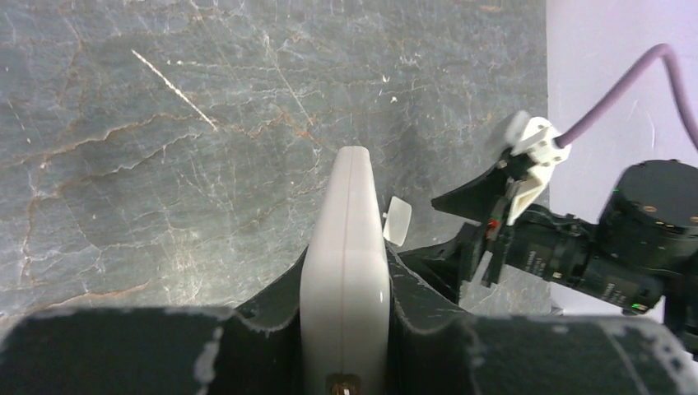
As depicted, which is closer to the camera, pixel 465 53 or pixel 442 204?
pixel 442 204

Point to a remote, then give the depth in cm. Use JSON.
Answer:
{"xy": [349, 197], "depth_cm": 10.7}

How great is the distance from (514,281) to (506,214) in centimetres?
39.1

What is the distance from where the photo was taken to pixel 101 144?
212 mm

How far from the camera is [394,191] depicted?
39.7 cm

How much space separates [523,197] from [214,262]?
0.237 metres

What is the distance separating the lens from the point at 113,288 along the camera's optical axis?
0.215 meters

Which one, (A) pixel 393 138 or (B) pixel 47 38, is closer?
(B) pixel 47 38

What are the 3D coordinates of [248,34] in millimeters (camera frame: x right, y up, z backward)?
(-83, 129, -278)

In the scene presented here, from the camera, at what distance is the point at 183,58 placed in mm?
244

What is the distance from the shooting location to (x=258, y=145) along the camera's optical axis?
28.3 cm

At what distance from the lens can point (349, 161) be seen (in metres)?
0.146

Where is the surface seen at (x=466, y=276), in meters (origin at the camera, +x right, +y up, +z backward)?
(0.092, -0.065, -0.290)

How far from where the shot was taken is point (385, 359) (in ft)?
0.245

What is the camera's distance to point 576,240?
0.280 metres

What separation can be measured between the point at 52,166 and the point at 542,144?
1.000ft

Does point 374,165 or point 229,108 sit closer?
point 229,108

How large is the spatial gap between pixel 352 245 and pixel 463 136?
18.04 inches
